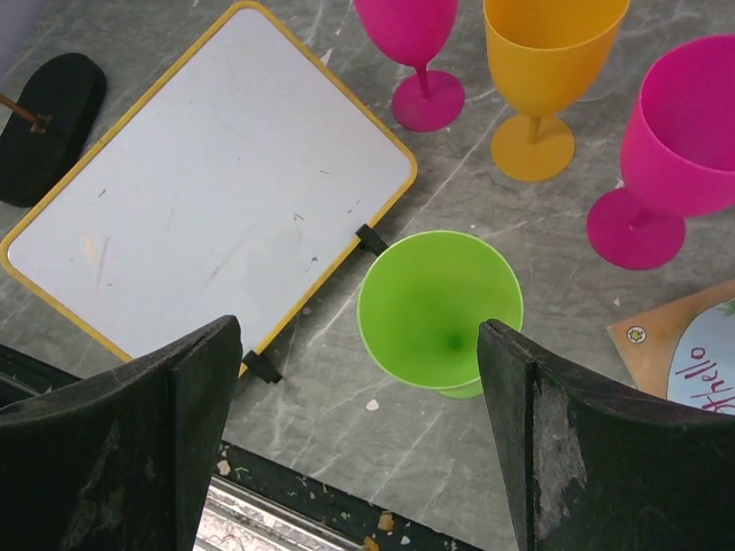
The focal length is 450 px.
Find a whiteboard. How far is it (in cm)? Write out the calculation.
Pixel: (231, 189)
Opposite edges: (93, 334), (339, 83)
Span in the image = √((339 - 93)² + (334 - 83)²) = 351 px
Actual span ≈ 29.5 cm
Distance from the camera = focal length × actual span / span in the image = 450 × 29.5 / 351 = 37.8 cm
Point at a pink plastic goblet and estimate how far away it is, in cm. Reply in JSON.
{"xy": [690, 140], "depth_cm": 28.7}
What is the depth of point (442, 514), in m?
0.346
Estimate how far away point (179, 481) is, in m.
0.100
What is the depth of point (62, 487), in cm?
6.2
